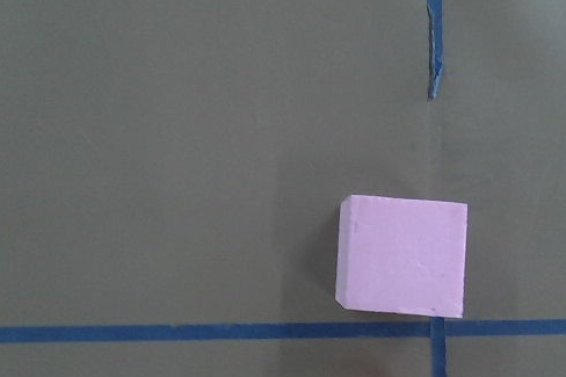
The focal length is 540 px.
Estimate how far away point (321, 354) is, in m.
0.34
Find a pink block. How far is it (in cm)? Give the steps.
Location: (400, 246)
Opposite edges: (397, 312), (405, 200)
Size in pixels = √((405 - 397)² + (312 - 200)²) = 112 px
Real size ≈ 5.9 cm
Depth = focal length × real size / size in pixels = 540 × 5.9 / 112 = 28.4 cm
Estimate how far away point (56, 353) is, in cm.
32.7
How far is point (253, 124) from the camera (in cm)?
33.8
